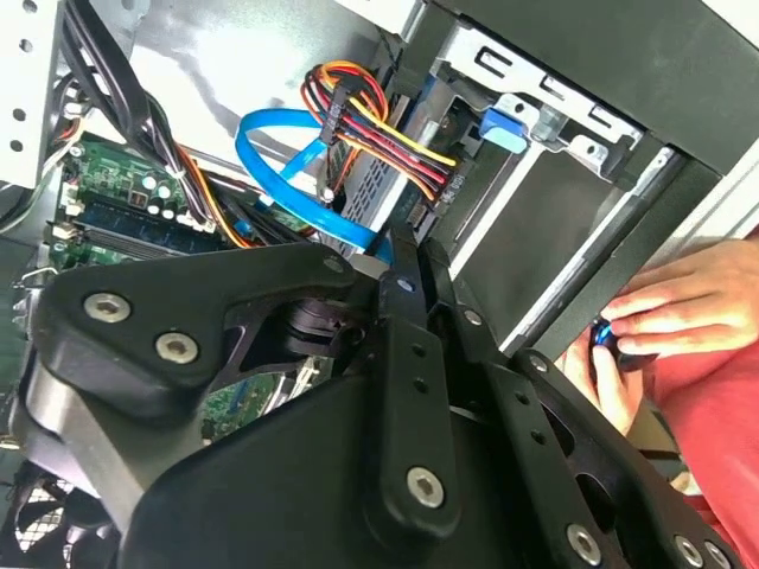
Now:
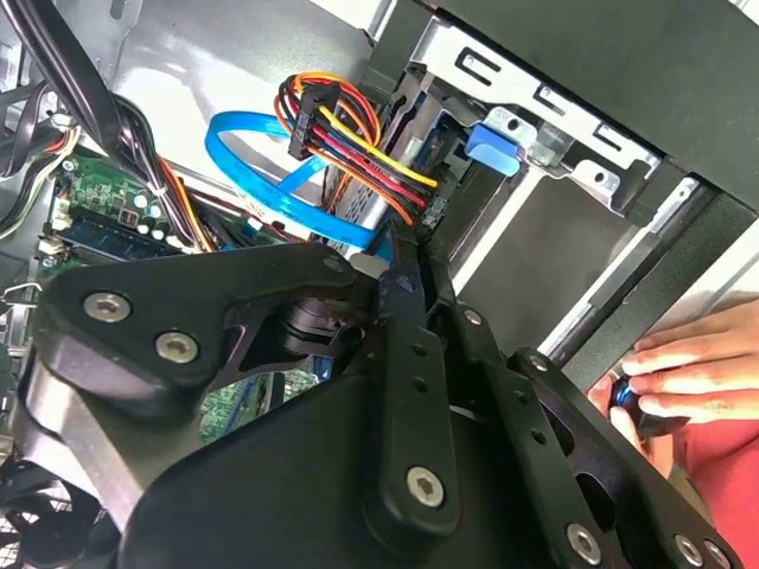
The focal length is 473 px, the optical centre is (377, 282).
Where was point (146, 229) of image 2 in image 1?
[156, 209]
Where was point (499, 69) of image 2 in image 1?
[511, 63]
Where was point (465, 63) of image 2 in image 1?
[482, 59]
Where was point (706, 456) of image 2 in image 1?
[672, 388]
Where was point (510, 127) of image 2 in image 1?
[517, 110]
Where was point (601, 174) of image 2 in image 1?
[593, 147]
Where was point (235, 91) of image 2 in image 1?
[234, 71]
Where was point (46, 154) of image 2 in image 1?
[56, 142]
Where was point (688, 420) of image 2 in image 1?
[657, 355]
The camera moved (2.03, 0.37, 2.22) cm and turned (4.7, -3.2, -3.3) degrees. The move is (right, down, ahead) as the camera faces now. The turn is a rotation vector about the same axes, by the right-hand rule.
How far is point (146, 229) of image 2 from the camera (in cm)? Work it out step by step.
Match in image 1: (156, 209)
Lens distortion: small
Without the rotation = (156, 209) rotated by (-4.7, 3.2, 3.3) degrees = (193, 238)
Disparity in x = 193 - 146 = 47 px
Pixels from centre = 193 - 377 = -184 px
Depth = (focal length * move right - pixels from centre * move ahead) / disparity = (473 * 2.03 - (-184) * 2.22) / 47 = (960.19 - (-408.48)) / 47 = 1368.67 / 47 = 29.1 cm
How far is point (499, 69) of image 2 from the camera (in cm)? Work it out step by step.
Match in image 1: (511, 63)
Lens distortion: small
Without the rotation = (511, 63) rotated by (-4.7, 3.2, 3.3) degrees = (546, 114)
Disparity in x = 546 - 499 = 47 px
Pixels from centre = 546 - 377 = 169 px
Depth = (focal length * move right - pixels from centre * move ahead) / disparity = (473 * 2.03 - 169 * 2.22) / 47 = (960.19 - 375.18) / 47 = 585.01 / 47 = 12.4 cm
